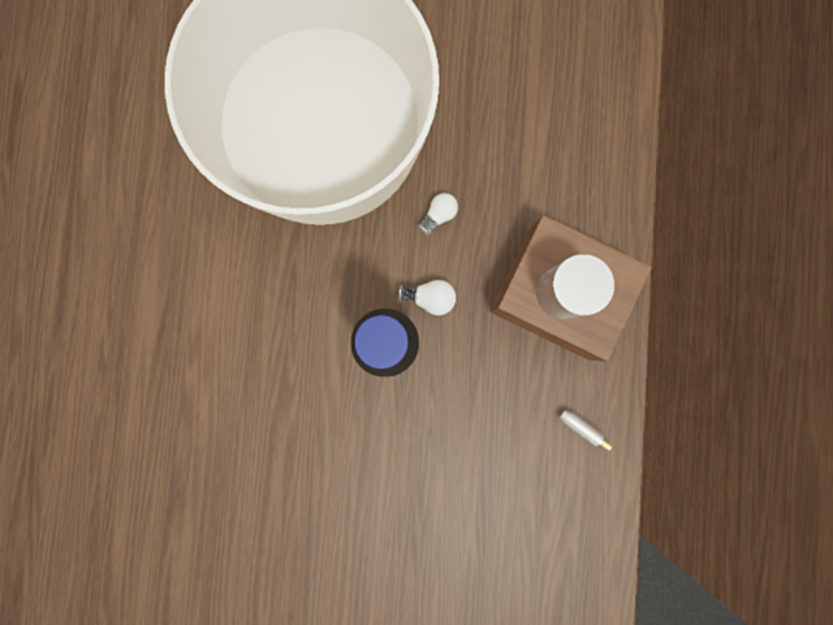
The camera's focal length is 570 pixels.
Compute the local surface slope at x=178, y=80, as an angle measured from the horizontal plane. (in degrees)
about 84°

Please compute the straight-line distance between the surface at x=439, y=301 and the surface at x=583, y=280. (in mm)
about 116 mm

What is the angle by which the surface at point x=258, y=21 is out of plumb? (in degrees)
about 8°

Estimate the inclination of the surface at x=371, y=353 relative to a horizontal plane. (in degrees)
about 0°

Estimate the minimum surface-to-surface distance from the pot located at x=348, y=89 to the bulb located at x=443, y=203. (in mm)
about 28 mm

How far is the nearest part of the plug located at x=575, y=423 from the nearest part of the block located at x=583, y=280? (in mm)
about 44 mm

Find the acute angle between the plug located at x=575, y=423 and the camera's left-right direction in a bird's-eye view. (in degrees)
about 36°

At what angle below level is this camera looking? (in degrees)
about 86°

